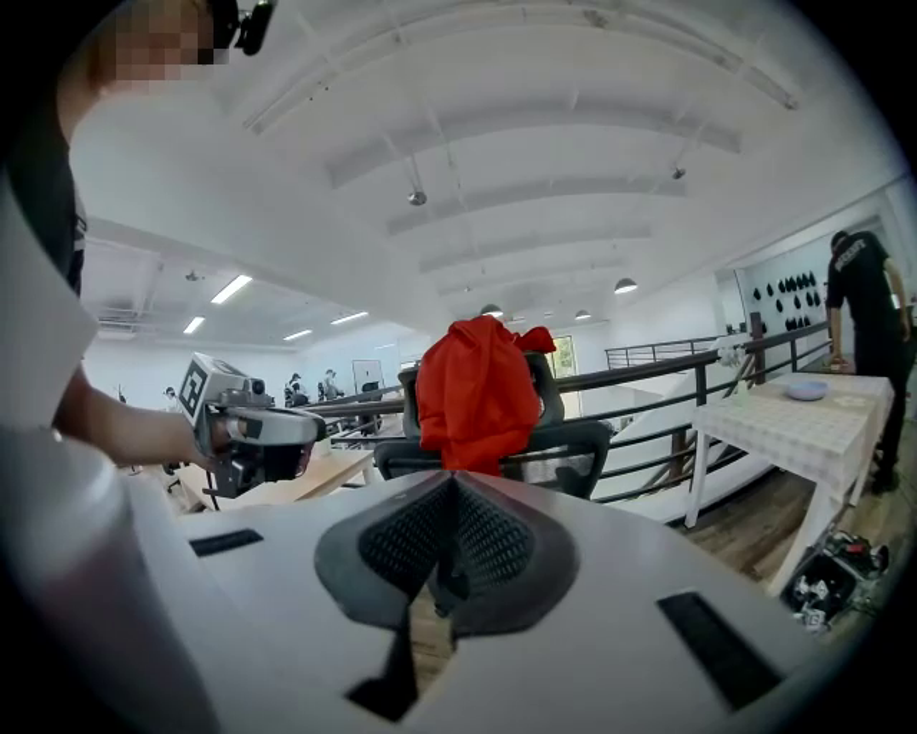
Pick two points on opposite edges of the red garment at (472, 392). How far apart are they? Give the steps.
Real size ≈ 18.1 cm
Opposite edges: (417, 380), (538, 407)
Size in pixels = sqrt((538 - 417)^2 + (407 - 380)^2) = 124 px
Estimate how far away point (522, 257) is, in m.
4.36
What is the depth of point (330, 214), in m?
2.14
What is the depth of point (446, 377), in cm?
28.4
